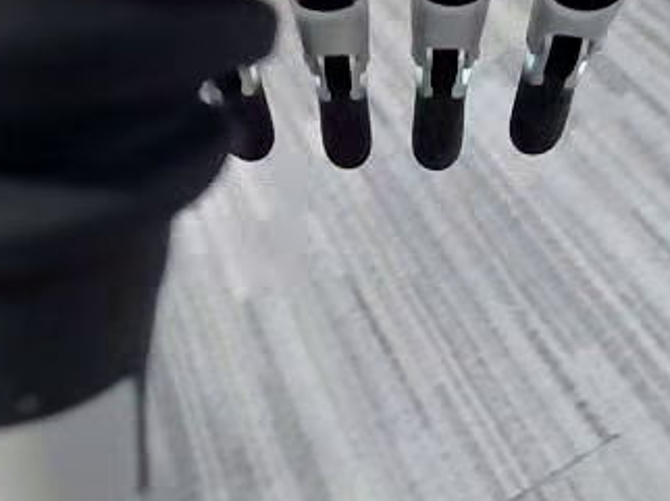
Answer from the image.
viewer distance to the point at 184,100 (cm) = 7.0
estimated depth of the point at 140,327 (cm) = 8.2
less depth (the point at 102,466 vs the point at 435,73) = point at 102,466
the point at 23,356 z distance from camera (cm) = 7.4
